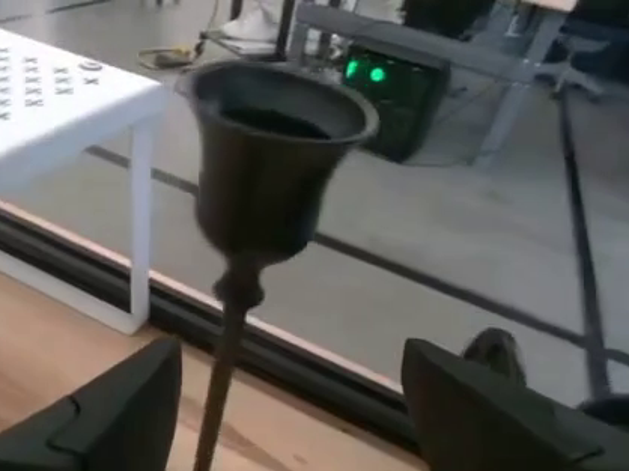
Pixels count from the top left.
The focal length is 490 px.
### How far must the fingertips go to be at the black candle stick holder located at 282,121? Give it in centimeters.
5.0cm

